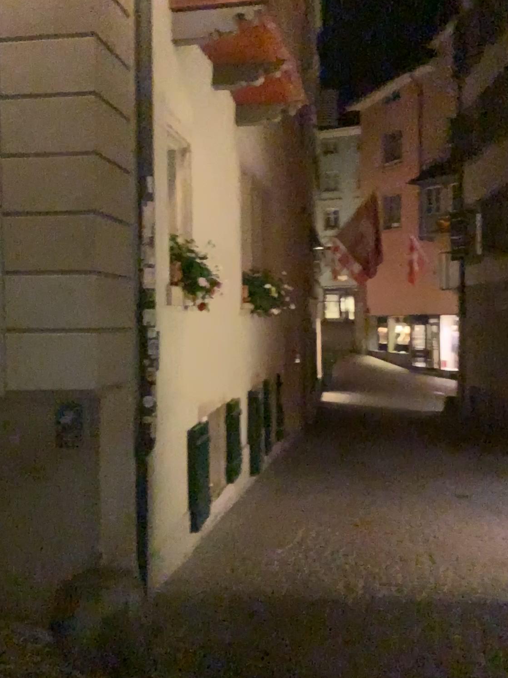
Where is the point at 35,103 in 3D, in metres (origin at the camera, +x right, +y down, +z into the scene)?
(-1.18, -1.27, 3.87)

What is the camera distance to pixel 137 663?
12.4ft

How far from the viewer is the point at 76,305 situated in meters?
4.02

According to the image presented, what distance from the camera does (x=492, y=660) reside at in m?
3.85

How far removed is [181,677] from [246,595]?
3.95 feet

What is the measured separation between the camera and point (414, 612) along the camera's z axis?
4498 millimetres

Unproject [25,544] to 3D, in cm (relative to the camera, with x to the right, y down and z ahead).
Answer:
(-124, 111, 395)

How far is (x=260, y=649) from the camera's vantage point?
394cm

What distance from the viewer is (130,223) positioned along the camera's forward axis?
168 inches

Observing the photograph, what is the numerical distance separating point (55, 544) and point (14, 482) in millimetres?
397

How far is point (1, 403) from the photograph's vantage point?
3.93m

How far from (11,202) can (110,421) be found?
1.32 meters

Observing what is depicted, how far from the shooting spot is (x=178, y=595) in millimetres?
4773

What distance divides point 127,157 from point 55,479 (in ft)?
6.14

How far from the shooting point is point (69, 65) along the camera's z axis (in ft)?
12.8

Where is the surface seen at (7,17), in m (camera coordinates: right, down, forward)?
(-1.33, -1.73, 3.86)
